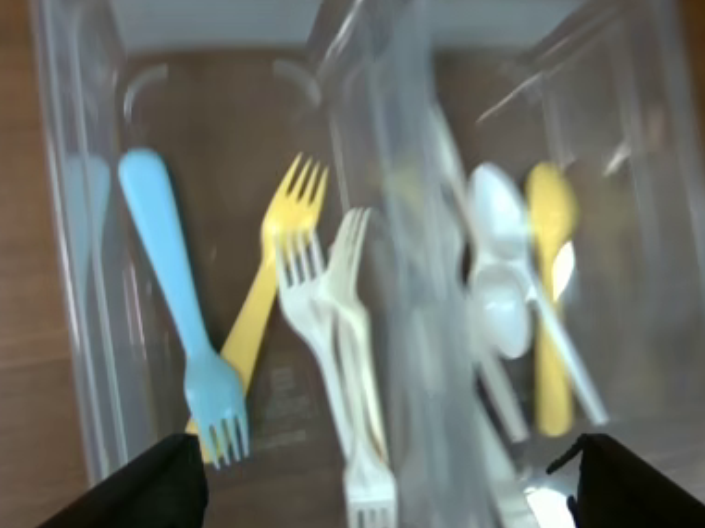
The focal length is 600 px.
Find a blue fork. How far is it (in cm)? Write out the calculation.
Position in the image: (215, 395)
Edges: (133, 150), (236, 461)
Span in pixels = sqrt((236 - 133)^2 + (461 - 150)^2) = 328 px
Real span: about 16.4 cm
Distance from the camera = focal length * real span / span in pixels = 600 * 16.4 / 328 = 30.0 cm
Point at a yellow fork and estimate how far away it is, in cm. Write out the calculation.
Position in the image: (296, 202)
Edges: (230, 363), (314, 162)
Span in pixels = sqrt((314 - 230)^2 + (363 - 162)^2) = 218 px
Real span: about 11.4 cm
Distance from the camera = focal length * real span / span in pixels = 600 * 11.4 / 218 = 31.4 cm
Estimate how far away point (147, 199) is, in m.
0.293
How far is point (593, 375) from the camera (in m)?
0.360
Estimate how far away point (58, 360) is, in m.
0.287
